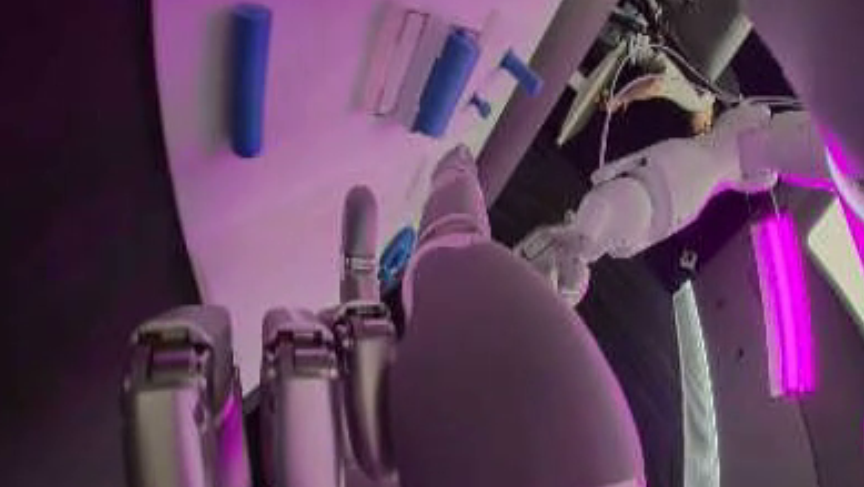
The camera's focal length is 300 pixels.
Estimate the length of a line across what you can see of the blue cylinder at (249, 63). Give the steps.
True size ≈ 4.8 cm
Edges: (247, 156), (251, 5)
Apparent size = √((251 − 247)² + (156 − 5)²) = 151 px
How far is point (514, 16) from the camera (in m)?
0.23
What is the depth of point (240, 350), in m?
0.24
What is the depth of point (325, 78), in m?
0.14
